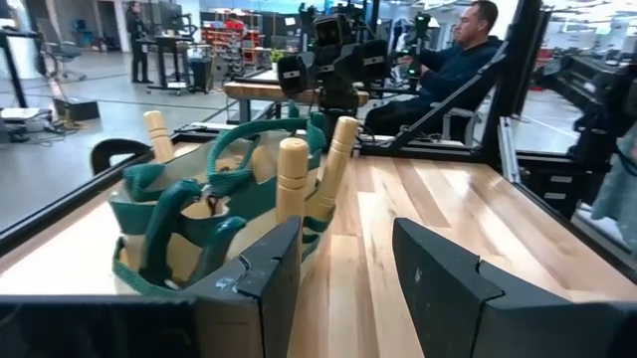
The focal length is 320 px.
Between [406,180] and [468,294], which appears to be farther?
[406,180]

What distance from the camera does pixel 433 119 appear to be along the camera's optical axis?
72.8 cm

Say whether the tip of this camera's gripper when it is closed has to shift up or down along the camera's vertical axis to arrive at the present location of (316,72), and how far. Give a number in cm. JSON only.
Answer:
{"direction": "up", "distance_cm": 20.7}

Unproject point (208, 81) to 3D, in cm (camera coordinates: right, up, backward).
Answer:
(-183.0, 164.7, -524.9)

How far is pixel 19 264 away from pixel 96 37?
6.38m

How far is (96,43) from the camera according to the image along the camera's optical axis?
5243 mm

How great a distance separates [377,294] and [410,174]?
383mm

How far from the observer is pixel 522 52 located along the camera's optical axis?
66.0 centimetres

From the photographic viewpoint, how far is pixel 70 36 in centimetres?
502.9

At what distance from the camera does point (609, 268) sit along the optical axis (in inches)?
16.13

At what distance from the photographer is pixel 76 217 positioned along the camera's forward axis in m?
0.45

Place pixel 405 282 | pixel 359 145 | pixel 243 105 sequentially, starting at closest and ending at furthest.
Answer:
pixel 405 282, pixel 359 145, pixel 243 105

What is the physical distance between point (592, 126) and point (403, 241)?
896mm

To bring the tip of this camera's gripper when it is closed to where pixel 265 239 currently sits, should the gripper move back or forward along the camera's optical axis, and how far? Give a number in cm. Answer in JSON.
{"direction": "back", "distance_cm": 2.3}

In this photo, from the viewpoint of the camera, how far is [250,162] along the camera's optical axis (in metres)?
0.33

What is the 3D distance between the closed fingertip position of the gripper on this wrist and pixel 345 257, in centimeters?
30.5

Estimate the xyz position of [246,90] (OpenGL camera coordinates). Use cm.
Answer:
(-42.3, 51.8, -183.6)

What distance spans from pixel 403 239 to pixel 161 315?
0.244ft

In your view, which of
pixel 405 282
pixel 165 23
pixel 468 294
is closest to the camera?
pixel 468 294

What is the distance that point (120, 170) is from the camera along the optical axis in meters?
0.58

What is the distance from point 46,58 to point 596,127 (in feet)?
19.31

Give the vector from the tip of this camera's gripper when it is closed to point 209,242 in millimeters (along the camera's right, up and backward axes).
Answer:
(-67, -12, -57)

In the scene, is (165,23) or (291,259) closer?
(291,259)

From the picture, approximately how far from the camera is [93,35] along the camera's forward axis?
5.18m

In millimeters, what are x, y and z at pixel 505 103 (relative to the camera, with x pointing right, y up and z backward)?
(408, 172, -708)

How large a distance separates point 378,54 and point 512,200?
0.36 metres

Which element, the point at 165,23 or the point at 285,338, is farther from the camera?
the point at 165,23
